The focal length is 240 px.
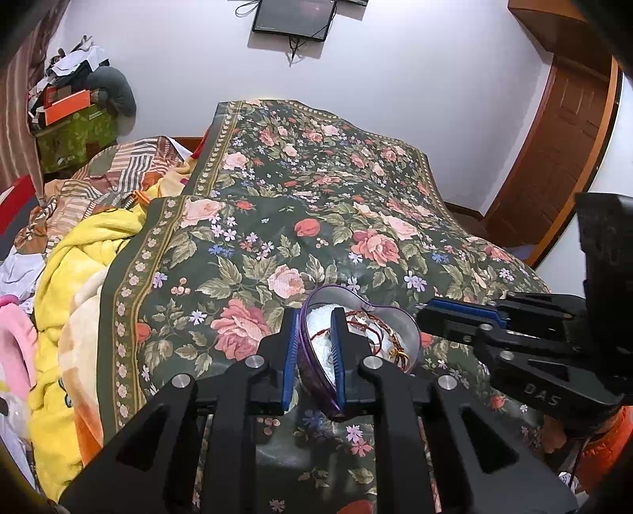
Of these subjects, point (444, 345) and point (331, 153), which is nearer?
point (444, 345)

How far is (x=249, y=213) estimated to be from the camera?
281 millimetres

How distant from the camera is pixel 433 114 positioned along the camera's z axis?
4.458ft

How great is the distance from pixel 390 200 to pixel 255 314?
0.360 meters

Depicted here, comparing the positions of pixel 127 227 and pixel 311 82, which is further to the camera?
pixel 311 82

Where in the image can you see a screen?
(292, 17)

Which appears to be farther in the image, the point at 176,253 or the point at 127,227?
the point at 127,227

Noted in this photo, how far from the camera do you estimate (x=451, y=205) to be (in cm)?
198.8

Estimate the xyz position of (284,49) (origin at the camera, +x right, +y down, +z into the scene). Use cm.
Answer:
(-18.6, -115.5, 98.8)

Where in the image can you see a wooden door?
(561, 150)

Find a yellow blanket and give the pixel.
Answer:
(75,276)

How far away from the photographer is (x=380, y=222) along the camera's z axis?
1.013 feet

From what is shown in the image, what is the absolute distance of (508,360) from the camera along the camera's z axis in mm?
78

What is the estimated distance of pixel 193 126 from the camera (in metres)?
1.221

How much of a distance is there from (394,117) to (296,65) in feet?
2.362

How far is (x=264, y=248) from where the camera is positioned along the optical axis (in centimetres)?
24.7

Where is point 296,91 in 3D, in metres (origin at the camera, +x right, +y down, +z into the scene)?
(-0.123, -0.967, 1.194)

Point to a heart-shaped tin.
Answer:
(409, 336)

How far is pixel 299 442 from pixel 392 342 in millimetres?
107

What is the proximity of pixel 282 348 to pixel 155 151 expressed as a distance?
95.5 cm

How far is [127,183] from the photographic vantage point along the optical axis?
0.600 meters
